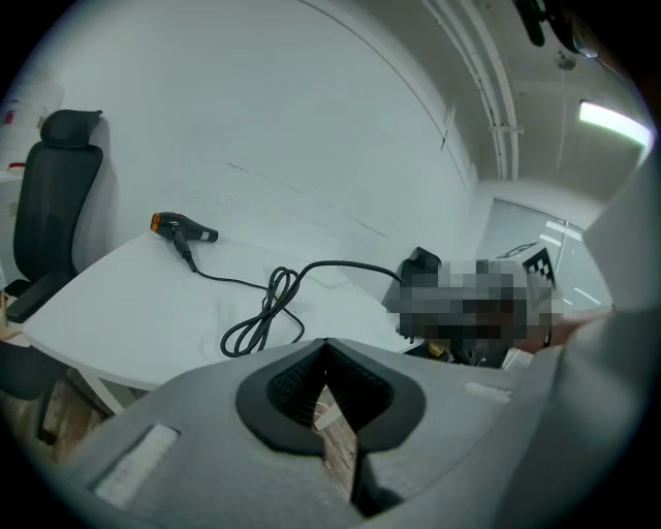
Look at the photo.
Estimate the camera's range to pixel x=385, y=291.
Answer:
approximately 133.7 centimetres
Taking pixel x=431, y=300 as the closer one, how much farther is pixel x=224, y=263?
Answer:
approximately 27.8 centimetres
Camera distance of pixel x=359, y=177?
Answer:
approximately 79.9 centimetres
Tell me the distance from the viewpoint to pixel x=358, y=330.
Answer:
approximately 39.9 centimetres
